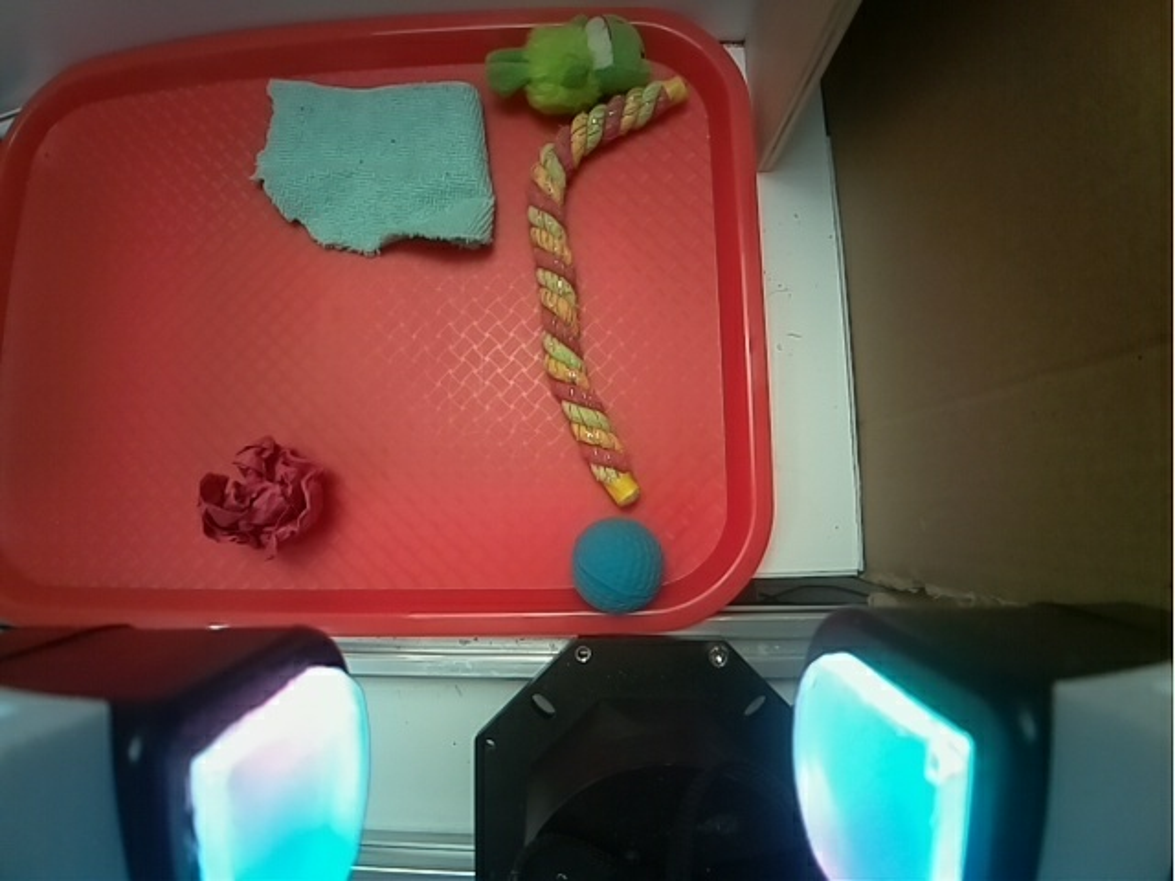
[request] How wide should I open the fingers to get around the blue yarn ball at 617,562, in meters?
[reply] 0.038 meters
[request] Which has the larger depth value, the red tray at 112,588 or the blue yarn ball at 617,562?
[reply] The red tray is farther.
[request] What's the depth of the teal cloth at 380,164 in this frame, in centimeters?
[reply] Close to 29.4 centimeters.
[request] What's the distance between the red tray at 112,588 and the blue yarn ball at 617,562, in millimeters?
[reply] Estimated: 250 millimeters.
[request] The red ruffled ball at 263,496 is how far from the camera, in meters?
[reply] 0.263 meters, roughly.
